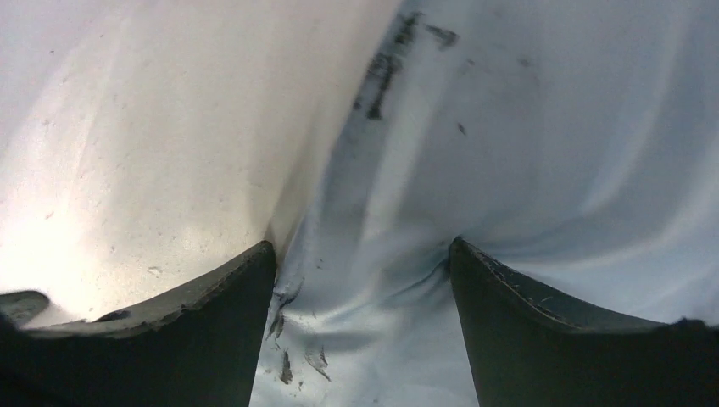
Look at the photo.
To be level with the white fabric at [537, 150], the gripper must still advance 2.1 cm.
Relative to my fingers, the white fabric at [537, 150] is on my right.
